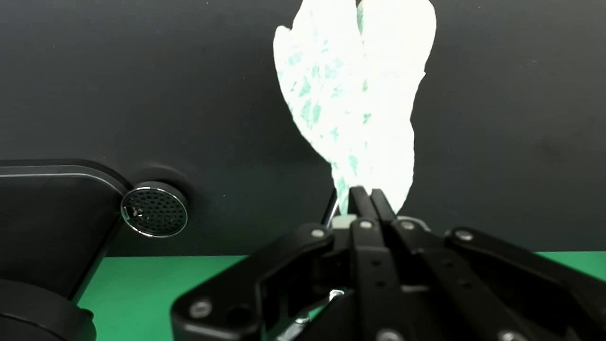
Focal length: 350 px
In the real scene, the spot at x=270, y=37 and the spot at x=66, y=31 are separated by 0.22 m, point to point.
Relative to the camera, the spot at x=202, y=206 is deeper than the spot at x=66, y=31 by 0.15 m.
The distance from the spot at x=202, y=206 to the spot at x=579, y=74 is 0.54 m.
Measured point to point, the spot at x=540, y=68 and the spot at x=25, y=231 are 0.64 m apart.
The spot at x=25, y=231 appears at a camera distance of 0.39 m.
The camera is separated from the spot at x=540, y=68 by 0.43 m.
